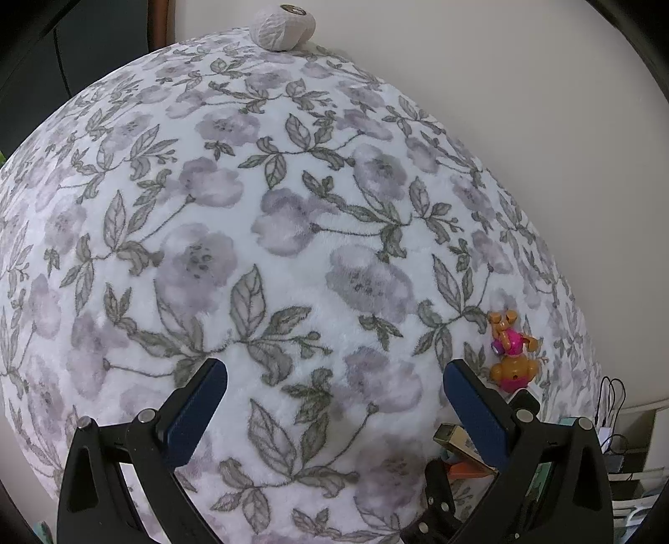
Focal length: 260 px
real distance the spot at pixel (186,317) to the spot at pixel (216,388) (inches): 3.1
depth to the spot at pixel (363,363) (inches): 6.9
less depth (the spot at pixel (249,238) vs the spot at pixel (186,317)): spot at pixel (186,317)
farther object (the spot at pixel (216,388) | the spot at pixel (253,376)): spot at pixel (253,376)
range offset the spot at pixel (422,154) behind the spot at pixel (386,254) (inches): 2.3
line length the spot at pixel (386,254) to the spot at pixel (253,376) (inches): 5.5
